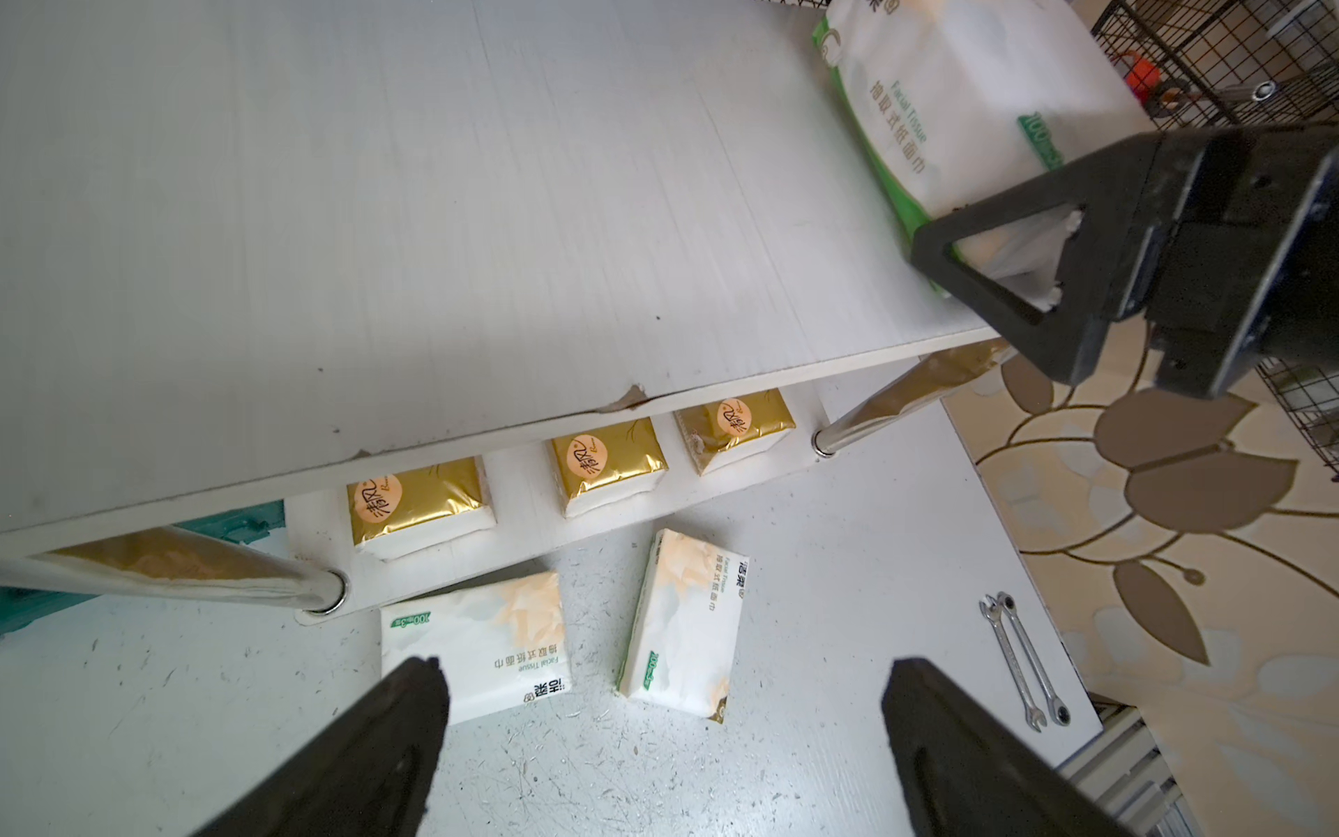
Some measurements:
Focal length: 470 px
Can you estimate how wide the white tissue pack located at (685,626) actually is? Roughly 9.2 cm.
